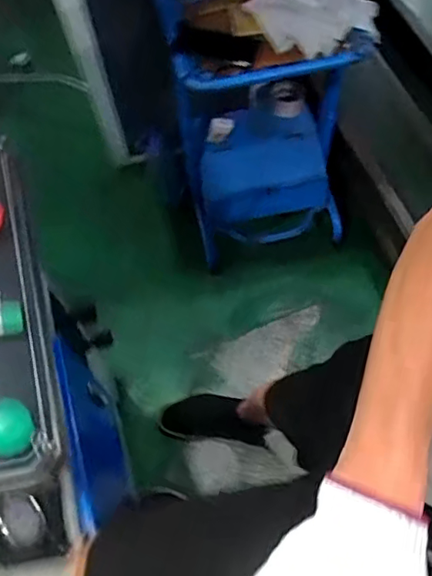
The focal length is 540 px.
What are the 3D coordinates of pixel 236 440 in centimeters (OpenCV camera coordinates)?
(4.9, 36.3, 130.8)

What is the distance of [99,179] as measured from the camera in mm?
1978

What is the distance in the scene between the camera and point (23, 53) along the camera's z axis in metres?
1.931

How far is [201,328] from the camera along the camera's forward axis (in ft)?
4.691

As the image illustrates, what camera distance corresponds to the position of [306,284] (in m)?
1.507

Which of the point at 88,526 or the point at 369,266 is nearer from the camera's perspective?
the point at 88,526

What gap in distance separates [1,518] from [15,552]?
3.9 cm

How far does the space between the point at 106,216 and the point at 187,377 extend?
959mm

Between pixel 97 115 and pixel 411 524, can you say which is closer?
pixel 411 524

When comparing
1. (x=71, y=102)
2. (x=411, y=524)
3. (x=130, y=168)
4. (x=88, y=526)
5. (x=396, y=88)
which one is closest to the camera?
(x=411, y=524)

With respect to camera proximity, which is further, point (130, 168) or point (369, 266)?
point (130, 168)

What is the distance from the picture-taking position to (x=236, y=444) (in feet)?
4.280

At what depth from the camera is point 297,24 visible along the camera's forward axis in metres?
1.049

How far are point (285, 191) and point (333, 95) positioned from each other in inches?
10.88

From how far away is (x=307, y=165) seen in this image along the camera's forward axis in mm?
1436

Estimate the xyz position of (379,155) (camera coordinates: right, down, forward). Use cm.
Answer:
(42.9, -34.6, 140.0)

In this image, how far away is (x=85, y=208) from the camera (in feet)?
6.894

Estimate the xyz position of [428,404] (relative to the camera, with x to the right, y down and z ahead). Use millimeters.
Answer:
(141, 77, 356)

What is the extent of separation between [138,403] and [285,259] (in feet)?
1.822

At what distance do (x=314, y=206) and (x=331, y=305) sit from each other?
0.281 metres

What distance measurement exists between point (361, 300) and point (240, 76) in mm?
745

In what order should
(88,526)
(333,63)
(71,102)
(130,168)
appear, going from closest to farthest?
(88,526) < (333,63) < (130,168) < (71,102)

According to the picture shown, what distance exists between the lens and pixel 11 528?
609 mm
